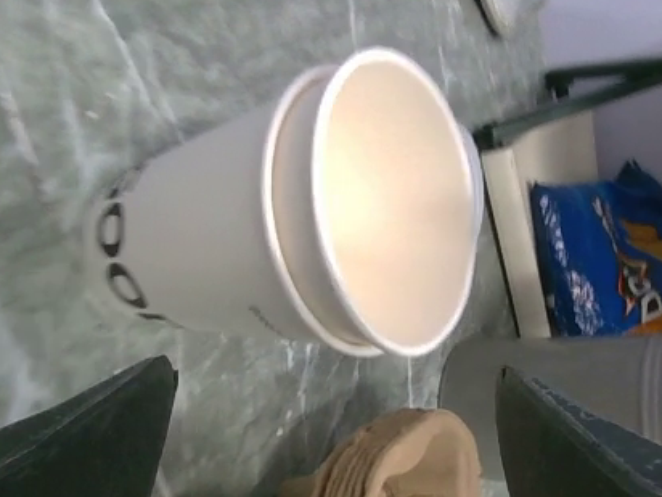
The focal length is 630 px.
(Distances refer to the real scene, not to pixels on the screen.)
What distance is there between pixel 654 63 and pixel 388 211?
1.371 ft

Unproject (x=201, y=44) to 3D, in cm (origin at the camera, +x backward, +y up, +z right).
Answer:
(-30.0, 9.3, -5.9)

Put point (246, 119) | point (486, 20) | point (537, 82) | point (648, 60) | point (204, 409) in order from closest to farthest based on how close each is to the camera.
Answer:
point (246, 119), point (204, 409), point (648, 60), point (486, 20), point (537, 82)

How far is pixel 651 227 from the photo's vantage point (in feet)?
2.171

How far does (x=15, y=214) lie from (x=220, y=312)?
8.5cm

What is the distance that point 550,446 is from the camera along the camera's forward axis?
0.335ft

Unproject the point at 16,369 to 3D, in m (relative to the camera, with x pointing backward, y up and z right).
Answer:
(-0.216, -0.041, -0.107)

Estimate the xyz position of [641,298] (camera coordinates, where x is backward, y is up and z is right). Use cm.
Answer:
(-56.9, -4.6, 28.9)

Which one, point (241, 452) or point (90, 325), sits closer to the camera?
point (90, 325)

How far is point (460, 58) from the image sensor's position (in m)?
0.520

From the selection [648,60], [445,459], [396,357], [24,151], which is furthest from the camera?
[648,60]

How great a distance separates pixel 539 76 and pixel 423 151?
0.519 metres

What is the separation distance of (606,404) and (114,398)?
330 mm

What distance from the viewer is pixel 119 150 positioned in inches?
10.20

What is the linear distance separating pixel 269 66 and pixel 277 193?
193 mm

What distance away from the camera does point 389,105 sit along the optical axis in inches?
7.50

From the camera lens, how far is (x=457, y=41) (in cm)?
51.7

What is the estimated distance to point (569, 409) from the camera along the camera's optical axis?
108 millimetres

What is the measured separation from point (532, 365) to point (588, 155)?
35.6cm

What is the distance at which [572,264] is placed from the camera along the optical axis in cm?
53.9

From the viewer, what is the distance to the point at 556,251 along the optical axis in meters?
0.536

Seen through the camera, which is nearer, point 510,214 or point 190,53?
point 190,53

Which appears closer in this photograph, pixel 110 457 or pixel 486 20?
pixel 110 457
